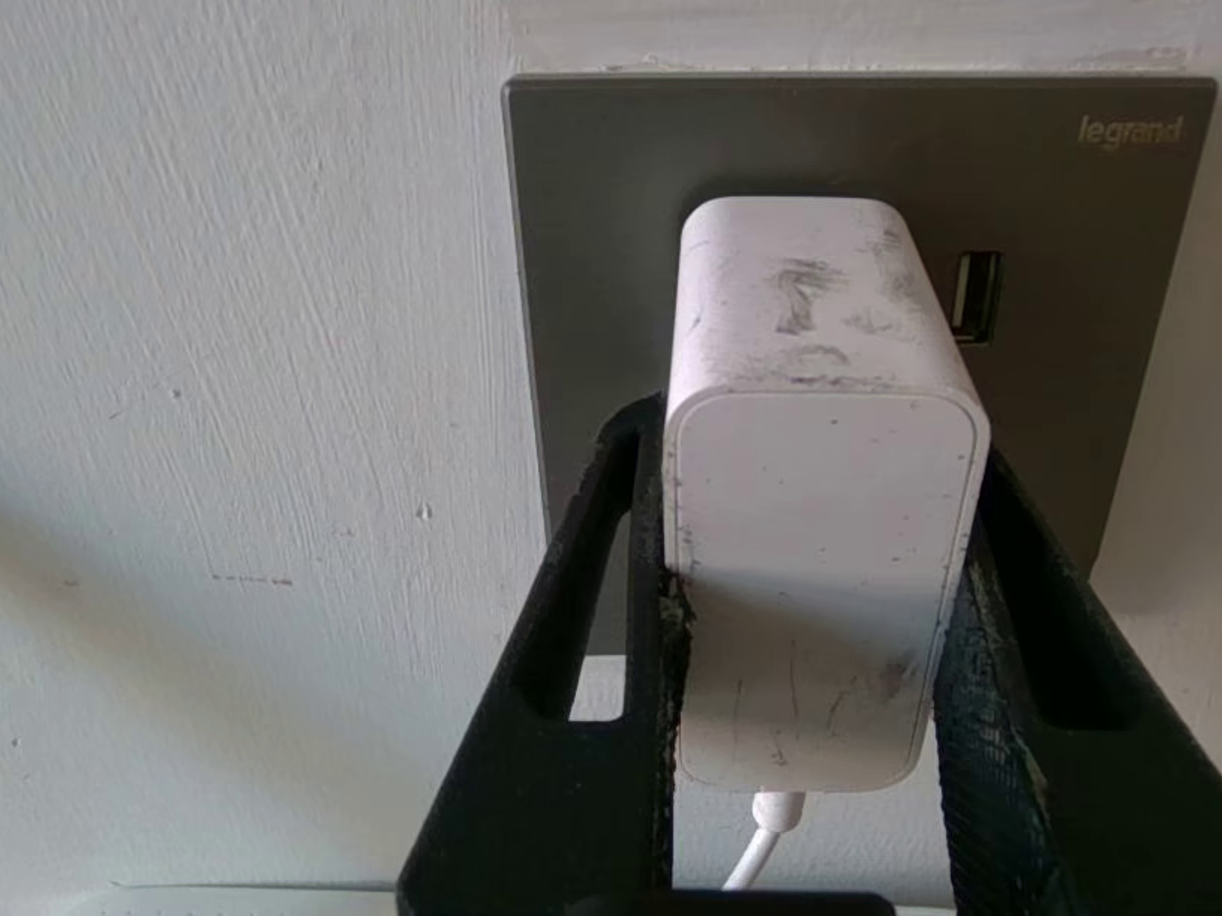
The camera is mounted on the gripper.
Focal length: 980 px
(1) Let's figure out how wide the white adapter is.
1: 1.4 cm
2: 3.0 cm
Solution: 2
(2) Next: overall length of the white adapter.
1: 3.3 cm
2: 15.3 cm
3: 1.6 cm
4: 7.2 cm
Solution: 4
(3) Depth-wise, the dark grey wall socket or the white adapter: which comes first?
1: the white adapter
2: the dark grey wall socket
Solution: 1
